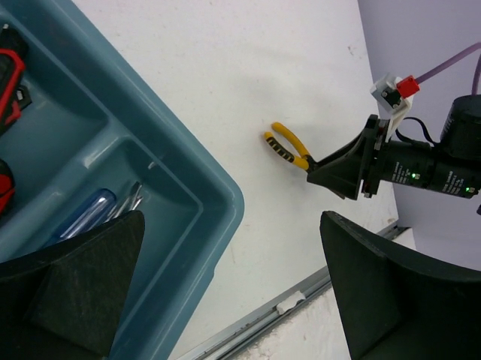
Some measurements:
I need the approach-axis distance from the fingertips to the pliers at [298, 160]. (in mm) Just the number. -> 231
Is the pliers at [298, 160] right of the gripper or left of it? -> right
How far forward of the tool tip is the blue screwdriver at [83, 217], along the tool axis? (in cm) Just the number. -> 5.7
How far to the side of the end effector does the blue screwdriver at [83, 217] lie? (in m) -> left: 0.133
